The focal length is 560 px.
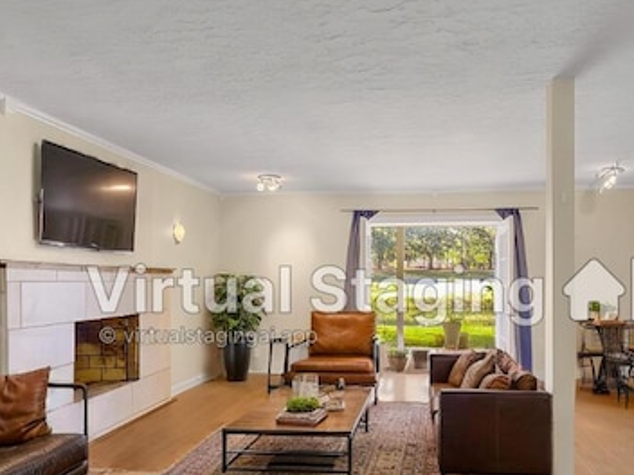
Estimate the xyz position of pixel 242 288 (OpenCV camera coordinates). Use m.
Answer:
(-0.95, 0.69, 7.38)

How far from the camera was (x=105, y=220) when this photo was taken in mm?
5093

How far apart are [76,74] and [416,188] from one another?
4.47m

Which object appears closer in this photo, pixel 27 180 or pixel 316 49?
pixel 316 49

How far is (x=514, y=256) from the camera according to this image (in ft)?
23.2

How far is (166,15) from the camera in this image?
2.83m

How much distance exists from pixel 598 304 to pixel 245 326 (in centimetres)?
442

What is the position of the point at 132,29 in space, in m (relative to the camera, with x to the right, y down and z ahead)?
(-0.90, -1.02, 3.00)

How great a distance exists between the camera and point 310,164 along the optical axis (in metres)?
6.05

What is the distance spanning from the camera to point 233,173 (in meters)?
6.55

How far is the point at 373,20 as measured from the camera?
9.15ft

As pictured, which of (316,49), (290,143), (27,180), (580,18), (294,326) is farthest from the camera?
(294,326)

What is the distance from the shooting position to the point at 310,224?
7.70 meters

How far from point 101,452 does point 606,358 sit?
17.1 feet

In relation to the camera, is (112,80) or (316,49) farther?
(112,80)

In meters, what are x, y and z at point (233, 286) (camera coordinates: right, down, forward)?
(-1.04, 0.65, 7.25)

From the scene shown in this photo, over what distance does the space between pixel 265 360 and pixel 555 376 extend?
501 cm

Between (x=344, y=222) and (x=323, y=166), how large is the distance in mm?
1624

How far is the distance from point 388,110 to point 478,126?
832 mm

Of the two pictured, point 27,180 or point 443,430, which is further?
point 27,180

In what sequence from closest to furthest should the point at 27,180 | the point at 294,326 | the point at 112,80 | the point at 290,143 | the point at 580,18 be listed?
the point at 580,18, the point at 112,80, the point at 27,180, the point at 290,143, the point at 294,326

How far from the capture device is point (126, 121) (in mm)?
4639

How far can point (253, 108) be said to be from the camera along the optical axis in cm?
422
